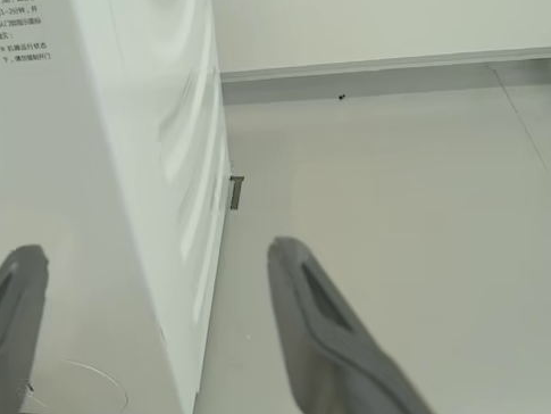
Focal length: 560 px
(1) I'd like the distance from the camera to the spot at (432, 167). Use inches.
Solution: 34.9
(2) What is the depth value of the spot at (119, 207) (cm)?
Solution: 36.2
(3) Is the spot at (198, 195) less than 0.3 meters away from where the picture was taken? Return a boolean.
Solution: false
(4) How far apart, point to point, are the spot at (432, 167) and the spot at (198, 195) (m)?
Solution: 0.424
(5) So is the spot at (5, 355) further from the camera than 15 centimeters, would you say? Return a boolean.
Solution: false
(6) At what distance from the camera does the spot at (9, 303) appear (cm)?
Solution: 8.7
